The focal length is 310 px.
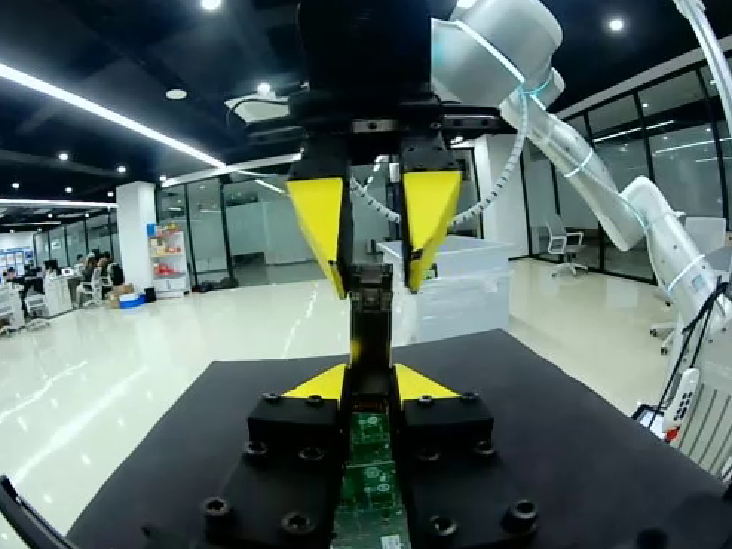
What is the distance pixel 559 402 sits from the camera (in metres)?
0.369

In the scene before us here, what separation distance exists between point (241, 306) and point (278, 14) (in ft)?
12.551

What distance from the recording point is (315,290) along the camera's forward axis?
16.407 ft

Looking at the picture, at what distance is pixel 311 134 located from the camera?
0.151 meters

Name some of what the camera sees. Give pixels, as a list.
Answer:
- optical module [374,451]

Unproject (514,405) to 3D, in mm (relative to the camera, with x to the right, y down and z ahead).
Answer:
(215, 198, 395)

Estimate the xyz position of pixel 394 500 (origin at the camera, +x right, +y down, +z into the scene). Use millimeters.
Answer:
(15, 139, 154)

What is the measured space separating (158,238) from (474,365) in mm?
6340

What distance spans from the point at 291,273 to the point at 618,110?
231.10 inches

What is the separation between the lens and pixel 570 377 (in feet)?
1.390

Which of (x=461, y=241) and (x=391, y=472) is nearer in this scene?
(x=391, y=472)

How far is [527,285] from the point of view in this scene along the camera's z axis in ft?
13.002

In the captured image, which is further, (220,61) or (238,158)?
(238,158)

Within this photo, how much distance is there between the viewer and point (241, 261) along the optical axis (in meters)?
5.606

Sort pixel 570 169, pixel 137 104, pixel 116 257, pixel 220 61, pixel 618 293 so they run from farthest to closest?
1. pixel 116 257
2. pixel 618 293
3. pixel 137 104
4. pixel 220 61
5. pixel 570 169

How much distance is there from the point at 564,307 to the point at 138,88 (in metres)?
5.182

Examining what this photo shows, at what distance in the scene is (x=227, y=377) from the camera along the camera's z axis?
0.590 meters

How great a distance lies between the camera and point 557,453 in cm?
27.2
